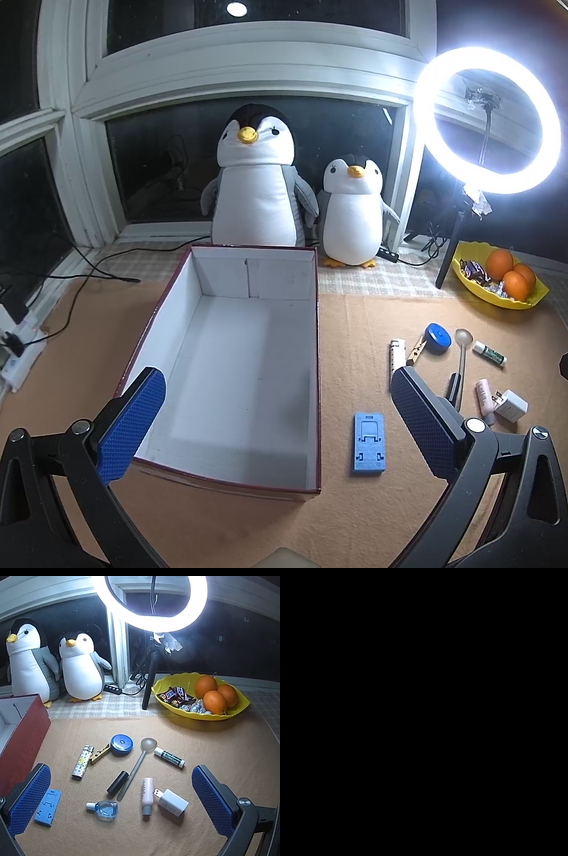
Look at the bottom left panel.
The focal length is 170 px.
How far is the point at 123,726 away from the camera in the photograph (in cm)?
42.3

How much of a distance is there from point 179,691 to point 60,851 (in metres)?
0.479

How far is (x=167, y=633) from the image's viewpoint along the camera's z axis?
40.2 centimetres

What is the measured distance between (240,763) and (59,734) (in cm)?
45.6

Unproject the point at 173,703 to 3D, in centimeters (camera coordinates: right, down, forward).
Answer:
(9.3, -3.6, 46.5)

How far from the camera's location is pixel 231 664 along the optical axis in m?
0.574

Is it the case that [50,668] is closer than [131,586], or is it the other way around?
[131,586]

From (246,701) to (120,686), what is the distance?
41.1 centimetres

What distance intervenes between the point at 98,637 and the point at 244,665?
57.6 centimetres

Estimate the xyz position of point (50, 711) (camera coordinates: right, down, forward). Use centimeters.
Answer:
(-27.8, -1.3, 47.0)

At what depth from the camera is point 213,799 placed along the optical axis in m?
0.080

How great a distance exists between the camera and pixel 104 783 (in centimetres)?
30.5

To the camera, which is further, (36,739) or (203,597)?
(36,739)

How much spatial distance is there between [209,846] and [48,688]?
57.6 cm

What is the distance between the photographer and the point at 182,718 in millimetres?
447

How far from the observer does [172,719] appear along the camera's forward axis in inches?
17.59

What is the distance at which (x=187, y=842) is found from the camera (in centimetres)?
21.7

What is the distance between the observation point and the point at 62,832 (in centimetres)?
22.0

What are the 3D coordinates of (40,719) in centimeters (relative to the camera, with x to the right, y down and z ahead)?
(-24.7, 0.8, 36.4)

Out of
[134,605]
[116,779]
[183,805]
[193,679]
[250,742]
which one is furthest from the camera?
[193,679]

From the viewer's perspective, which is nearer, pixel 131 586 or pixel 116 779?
pixel 116 779

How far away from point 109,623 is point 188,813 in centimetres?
51.3

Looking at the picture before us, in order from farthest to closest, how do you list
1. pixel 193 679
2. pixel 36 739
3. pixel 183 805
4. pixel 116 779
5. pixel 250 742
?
pixel 193 679, pixel 250 742, pixel 36 739, pixel 116 779, pixel 183 805
